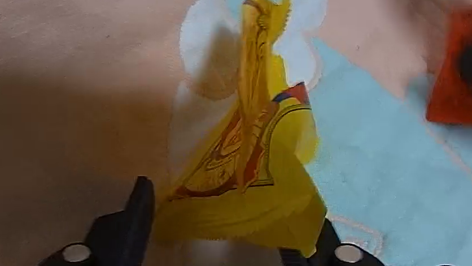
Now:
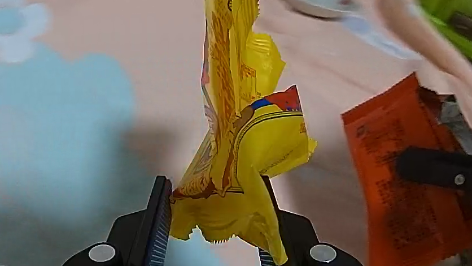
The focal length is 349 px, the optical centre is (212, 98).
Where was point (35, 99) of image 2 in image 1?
[381, 193]
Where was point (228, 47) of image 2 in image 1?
moved
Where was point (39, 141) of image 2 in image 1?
out of view
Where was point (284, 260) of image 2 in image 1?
on the gripper
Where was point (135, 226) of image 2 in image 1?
on the gripper
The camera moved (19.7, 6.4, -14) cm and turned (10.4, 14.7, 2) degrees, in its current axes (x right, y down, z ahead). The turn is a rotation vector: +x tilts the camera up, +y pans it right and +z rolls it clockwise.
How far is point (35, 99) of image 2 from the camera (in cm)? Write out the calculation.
In image 1: (381, 193)
Lens distortion: too large to triangulate
Depth by eye ≈ 28.0 cm
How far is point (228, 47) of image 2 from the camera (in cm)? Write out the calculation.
In image 1: it moved, so can't triangulate
Depth by eye ≈ 10.6 cm
